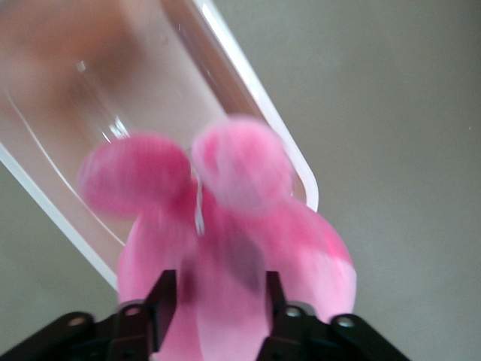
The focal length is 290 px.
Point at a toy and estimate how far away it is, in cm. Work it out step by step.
Pixel: (226, 229)
Opposite edges: (118, 274), (304, 204)
Span in the image = √((304 − 118)² + (274 − 204)²) = 199 px
Physical span ≈ 12.0 cm
Distance from the camera = focal length × physical span ÷ span in the image = 290 × 12.0 ÷ 199 = 17.5 cm
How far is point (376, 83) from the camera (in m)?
0.398
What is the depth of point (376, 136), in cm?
41.8
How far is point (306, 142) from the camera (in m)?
0.415
